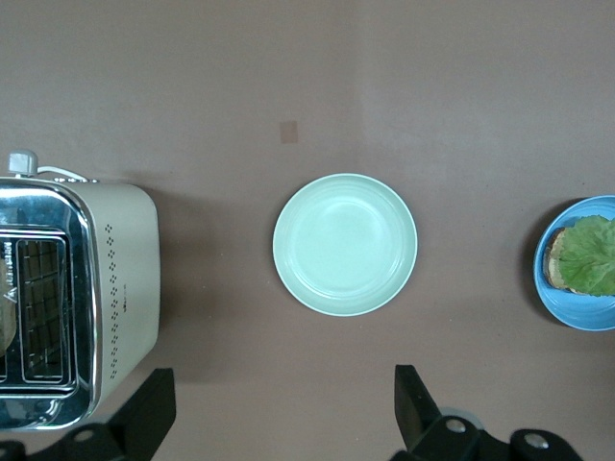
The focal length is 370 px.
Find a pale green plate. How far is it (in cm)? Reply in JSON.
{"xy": [345, 245], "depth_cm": 53.1}
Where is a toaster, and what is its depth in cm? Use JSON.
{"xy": [116, 289], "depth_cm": 39.2}
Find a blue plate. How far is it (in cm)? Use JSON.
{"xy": [567, 307], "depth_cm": 54.6}
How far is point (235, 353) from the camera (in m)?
0.55
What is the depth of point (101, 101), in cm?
50.4
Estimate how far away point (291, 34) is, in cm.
50.1
